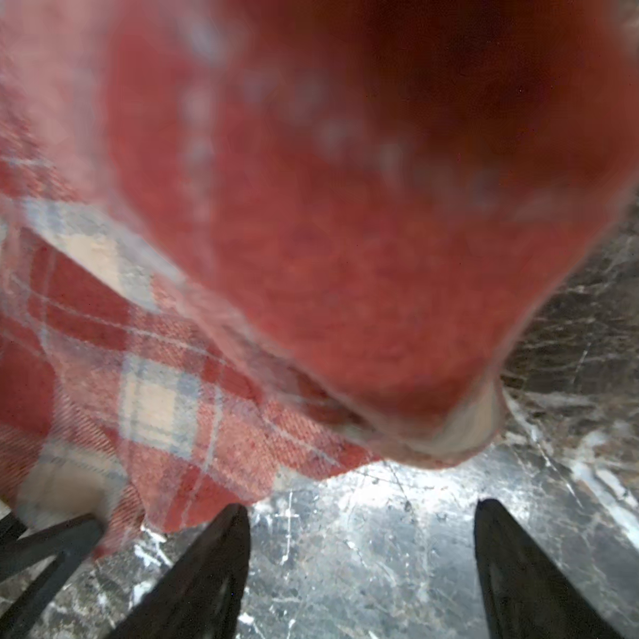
Query: The plaid cloth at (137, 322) sits on which side of the fingers, left or right?
Result: Left.
Query: What's the remaining forward stroke to the plaid cloth?
Result: 8.8 centimetres.
